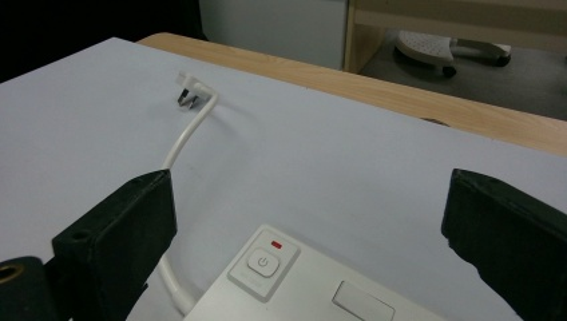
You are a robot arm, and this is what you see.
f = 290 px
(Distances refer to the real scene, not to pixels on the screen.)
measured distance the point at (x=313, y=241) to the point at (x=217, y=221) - 7.5 cm
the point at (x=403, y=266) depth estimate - 18.9 cm
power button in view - Yes
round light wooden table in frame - No
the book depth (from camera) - No book in this image
